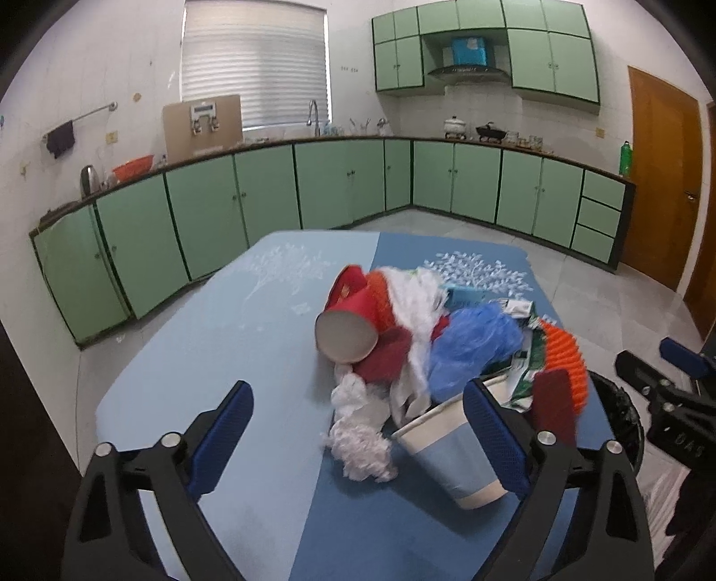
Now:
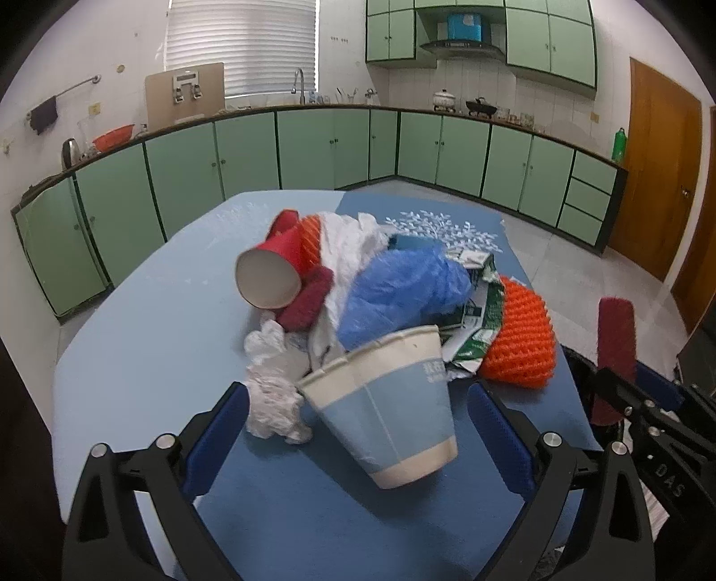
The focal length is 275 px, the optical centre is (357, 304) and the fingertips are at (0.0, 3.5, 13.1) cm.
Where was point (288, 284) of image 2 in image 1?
[365, 340]
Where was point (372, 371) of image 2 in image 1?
[460, 417]
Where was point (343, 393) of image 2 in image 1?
[438, 437]
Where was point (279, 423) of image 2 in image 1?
[376, 467]
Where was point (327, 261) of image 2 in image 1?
[402, 319]
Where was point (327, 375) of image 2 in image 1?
[423, 423]
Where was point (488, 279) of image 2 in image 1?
[532, 326]
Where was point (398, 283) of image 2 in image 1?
[476, 343]
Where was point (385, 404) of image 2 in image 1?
[472, 443]
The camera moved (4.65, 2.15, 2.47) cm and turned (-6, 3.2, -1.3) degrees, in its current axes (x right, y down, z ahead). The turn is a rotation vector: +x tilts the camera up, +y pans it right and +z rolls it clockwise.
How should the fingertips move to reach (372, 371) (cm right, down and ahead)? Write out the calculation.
Same point in image 1: (460, 417)
Lens distortion: too large to triangulate
Estimated depth ≈ 13.6 cm
Right of the camera = (x − centre x) × depth / focal length = (372 − 357) × 13.6 / 275 = 0.7 cm
Down from the camera = (y − centre y) × depth / focal length = (371 − 304) × 13.6 / 275 = 3.3 cm
Offset = (right, down, depth) − fingertips = (0.7, 3.3, 13.6) − (0.0, 3.5, 13.1) = (0.7, -0.2, 0.5) cm
Between the fingers? maybe
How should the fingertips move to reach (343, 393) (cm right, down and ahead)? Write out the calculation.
Same point in image 1: (438, 437)
Lens distortion: too large to triangulate
Estimated depth ≈ 13.6 cm
Right of the camera ≈ -0.7 cm
Down from the camera ≈ 4.6 cm
Offset = (right, down, depth) − fingertips = (-0.7, 4.6, 13.6) − (0.0, 3.5, 13.1) = (-0.7, 1.1, 0.5) cm
Between the fingers? maybe
